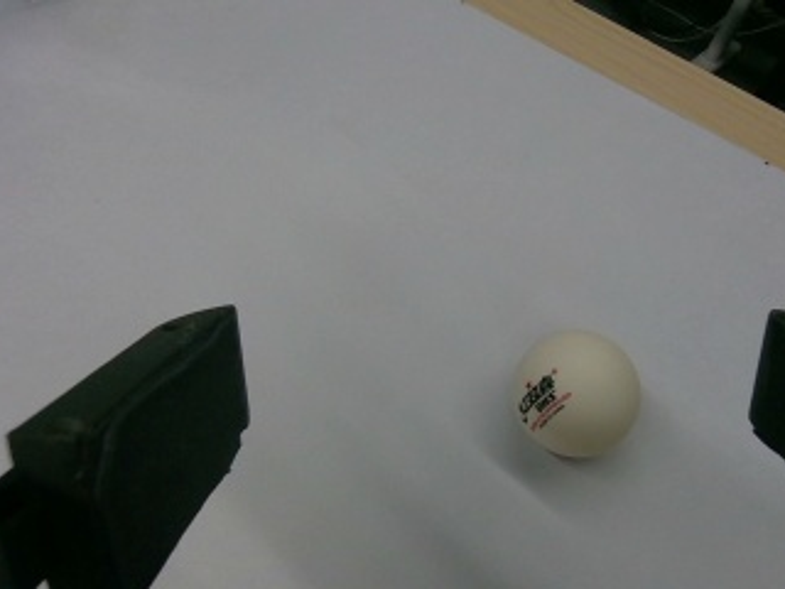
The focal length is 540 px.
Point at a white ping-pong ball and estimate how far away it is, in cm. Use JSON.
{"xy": [575, 396], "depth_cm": 15.2}
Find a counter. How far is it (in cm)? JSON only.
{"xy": [719, 111], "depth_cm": 33.2}
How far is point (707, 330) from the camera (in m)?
0.213
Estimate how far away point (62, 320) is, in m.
0.185
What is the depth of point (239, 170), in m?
0.232
